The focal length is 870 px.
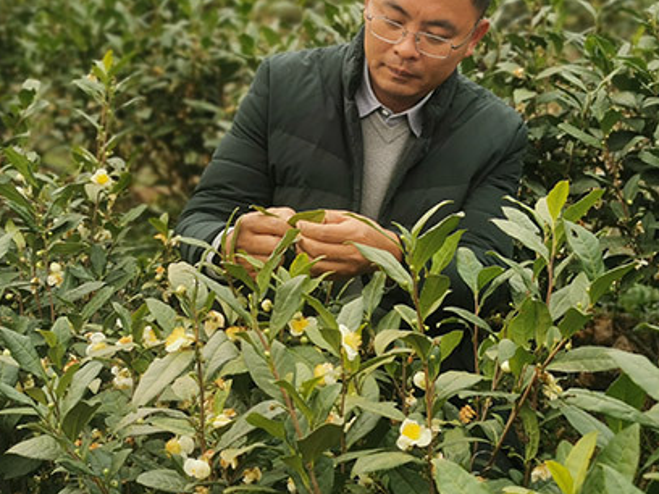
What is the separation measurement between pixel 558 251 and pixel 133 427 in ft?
2.24

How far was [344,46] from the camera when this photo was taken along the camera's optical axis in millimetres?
2133

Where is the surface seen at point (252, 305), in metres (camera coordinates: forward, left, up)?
(1.16, 0.10, -0.08)

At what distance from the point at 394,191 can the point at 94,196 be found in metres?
0.70

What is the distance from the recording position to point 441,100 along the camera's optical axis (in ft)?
6.66

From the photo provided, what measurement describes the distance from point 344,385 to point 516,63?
1546mm

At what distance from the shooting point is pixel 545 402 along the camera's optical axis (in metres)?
1.63

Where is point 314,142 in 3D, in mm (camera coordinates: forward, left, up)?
(2101, 37, 255)

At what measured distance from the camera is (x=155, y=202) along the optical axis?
359cm

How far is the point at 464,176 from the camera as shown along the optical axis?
2.00 meters

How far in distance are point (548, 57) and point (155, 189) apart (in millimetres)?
1993

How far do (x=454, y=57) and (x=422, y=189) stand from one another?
32 cm

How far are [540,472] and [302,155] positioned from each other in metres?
1.09

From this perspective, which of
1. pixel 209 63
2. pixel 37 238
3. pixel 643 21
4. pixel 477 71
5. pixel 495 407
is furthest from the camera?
pixel 209 63

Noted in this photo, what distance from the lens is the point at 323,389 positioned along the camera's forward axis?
1.15 m

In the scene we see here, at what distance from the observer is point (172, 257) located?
1.72 meters

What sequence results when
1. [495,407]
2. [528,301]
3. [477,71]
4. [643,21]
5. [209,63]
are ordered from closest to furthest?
[528,301]
[495,407]
[643,21]
[477,71]
[209,63]

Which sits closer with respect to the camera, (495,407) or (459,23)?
(495,407)

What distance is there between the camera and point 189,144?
3322 millimetres

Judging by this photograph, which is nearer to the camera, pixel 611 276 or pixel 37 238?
pixel 611 276

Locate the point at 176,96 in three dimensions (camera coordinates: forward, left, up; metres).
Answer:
(3.23, 0.57, 0.57)

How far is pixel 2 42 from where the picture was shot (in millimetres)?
3731

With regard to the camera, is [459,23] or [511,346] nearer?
[511,346]
